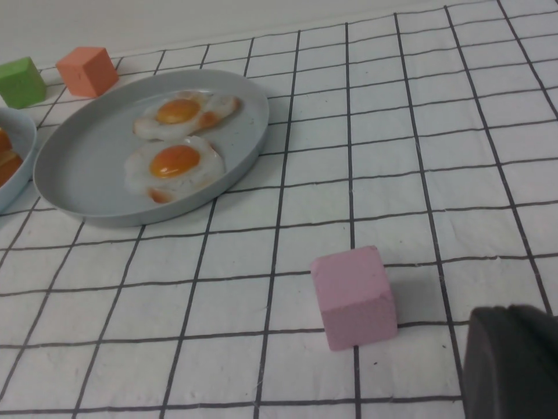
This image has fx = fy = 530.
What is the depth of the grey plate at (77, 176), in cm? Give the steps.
Real span ≈ 18.3 cm
Opposite edges: (41, 194), (267, 104)
Apparent span = √((267 − 41)² + (194 − 104)²) = 243 px
Depth = focal length × real span / apparent span = 530 × 18.3 / 243 = 39.9 cm
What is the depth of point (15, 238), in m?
0.382
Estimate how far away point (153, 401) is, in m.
0.269
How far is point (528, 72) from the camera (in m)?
0.411
